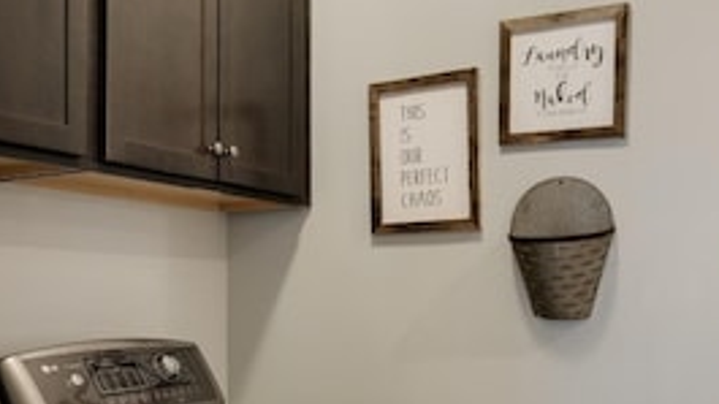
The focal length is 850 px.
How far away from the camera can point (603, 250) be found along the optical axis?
6.55 ft

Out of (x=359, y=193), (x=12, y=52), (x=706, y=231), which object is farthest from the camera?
(x=359, y=193)

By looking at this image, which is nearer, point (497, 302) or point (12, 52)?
point (12, 52)

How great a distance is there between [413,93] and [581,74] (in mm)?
432

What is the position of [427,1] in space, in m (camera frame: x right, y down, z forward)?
(0.17, -0.52, 2.31)

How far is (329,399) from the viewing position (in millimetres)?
2320

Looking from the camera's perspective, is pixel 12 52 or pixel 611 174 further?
pixel 611 174

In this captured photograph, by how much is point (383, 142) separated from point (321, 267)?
385 mm

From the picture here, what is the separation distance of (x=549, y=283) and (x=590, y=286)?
0.09m

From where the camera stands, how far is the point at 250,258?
2.50 meters

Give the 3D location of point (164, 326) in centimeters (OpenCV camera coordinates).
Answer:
(-54, 35, 231)

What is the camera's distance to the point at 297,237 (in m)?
2.42

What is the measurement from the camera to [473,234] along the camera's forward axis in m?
2.19

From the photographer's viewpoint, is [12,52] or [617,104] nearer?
[12,52]

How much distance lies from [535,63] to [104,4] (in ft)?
3.37

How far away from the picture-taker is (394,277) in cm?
227

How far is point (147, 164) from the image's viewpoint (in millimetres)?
1852

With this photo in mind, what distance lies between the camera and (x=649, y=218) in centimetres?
201

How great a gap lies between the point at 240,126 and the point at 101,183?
0.37m

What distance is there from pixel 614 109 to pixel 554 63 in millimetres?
190

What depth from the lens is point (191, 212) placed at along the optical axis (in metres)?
2.44

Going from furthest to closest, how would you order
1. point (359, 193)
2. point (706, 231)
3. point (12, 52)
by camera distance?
point (359, 193) > point (706, 231) > point (12, 52)

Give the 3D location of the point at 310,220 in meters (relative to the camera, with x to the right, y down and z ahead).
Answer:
(-0.14, 0.06, 2.41)
